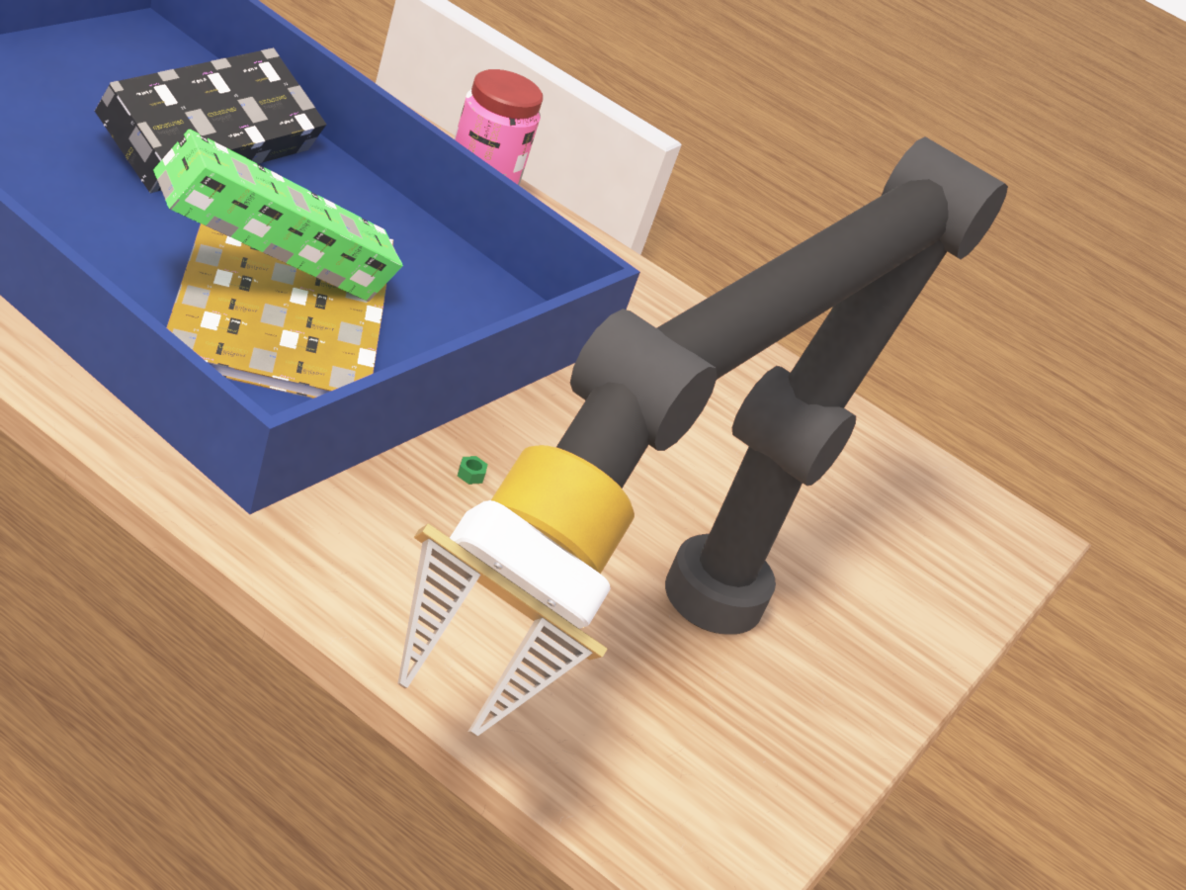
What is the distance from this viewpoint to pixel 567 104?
2.965m

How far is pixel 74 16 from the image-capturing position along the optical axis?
1579mm

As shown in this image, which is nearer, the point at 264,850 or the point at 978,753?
the point at 264,850

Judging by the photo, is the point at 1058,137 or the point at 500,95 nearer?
the point at 500,95

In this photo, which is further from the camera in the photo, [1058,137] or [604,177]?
[1058,137]

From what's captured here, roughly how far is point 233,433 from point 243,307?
19.9cm

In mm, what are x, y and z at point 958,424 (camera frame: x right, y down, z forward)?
(652, -36, 3077)

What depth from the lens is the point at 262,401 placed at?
4.059 feet

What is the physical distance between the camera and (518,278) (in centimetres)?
146.4

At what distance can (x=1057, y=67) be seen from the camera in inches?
182.57

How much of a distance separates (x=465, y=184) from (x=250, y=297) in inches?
9.53

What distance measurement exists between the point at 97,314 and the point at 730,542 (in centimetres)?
46.0

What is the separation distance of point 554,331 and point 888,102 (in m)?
2.964

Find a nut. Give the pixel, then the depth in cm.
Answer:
(472, 470), 123.6 cm

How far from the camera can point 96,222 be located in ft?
4.423

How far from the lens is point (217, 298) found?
4.262ft

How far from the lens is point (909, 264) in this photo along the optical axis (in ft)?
3.560

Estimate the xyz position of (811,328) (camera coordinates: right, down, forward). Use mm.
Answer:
(405, -215, 3186)
